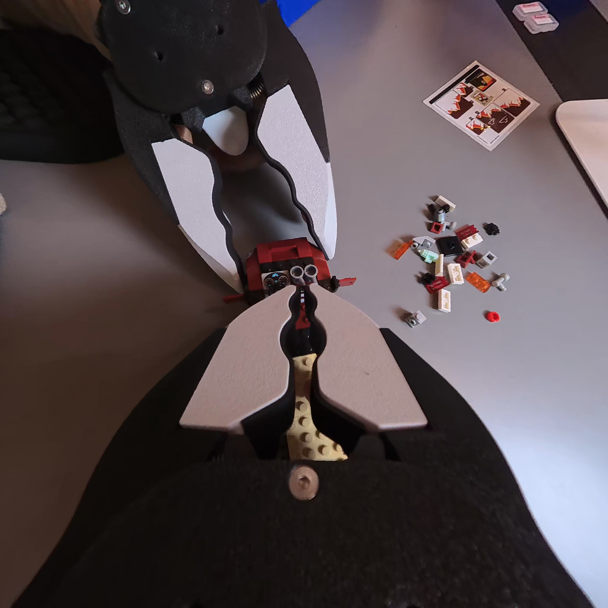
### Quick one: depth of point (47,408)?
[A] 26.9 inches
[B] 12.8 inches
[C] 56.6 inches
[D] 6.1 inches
[D]

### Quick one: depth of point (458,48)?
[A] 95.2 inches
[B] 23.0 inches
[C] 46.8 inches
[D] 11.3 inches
[D]

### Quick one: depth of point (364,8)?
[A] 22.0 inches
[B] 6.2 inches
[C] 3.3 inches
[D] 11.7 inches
[D]

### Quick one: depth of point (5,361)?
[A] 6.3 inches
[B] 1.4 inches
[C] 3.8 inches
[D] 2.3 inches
[A]

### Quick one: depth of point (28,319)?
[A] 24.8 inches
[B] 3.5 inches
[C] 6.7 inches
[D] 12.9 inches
[C]

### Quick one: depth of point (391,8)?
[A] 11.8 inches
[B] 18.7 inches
[A]

